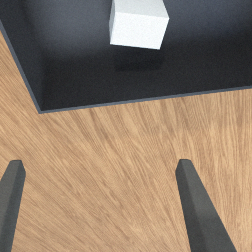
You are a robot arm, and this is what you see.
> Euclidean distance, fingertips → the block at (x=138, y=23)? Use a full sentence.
Measured from the fingertips, the block at (x=138, y=23) is 14.4 centimetres away.
